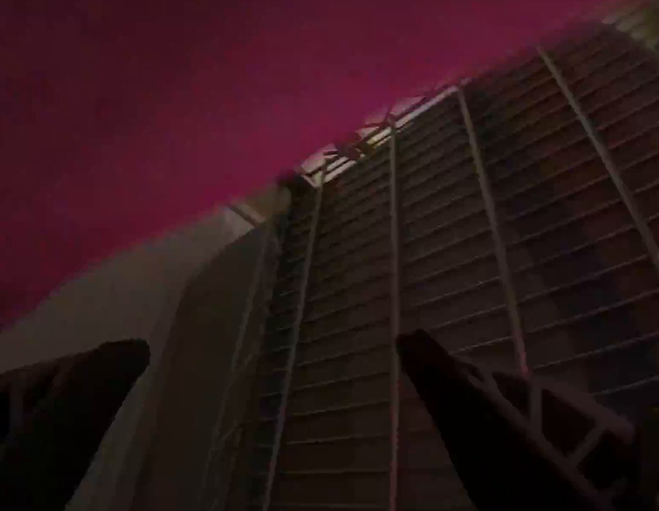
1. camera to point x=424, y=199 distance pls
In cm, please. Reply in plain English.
From the lens, point x=424, y=199 is about 34.0 cm away.
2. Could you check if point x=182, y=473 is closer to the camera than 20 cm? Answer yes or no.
No.
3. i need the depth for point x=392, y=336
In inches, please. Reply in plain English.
The distance between the lens and point x=392, y=336 is 11.1 in.
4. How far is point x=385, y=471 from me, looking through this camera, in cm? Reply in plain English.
Measured from the camera, point x=385, y=471 is 23.0 cm away.
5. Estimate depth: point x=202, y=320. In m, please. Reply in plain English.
Point x=202, y=320 sits 0.462 m from the camera.
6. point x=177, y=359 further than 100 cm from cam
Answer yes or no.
No.
